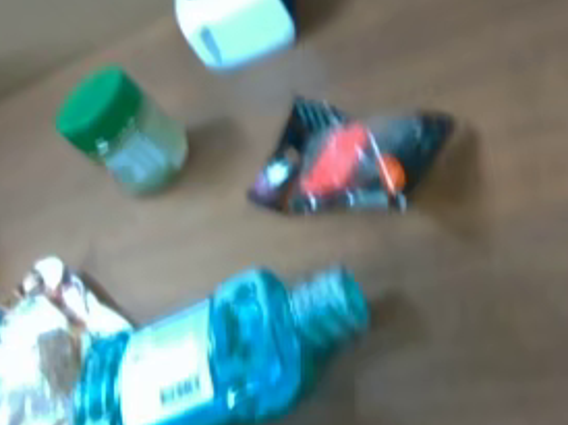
Tell me how wide the jar is. Round it. Write numbers in words. six centimetres
How long is the jar please? Round it. Write numbers in words. ten centimetres
how far apart the mouthwash bottle near (208, 372) and the jar near (115, 125)
Round it. Write numbers in words. twenty-one centimetres
Which is nearer to us in this shot, the jar or the mouthwash bottle? the mouthwash bottle
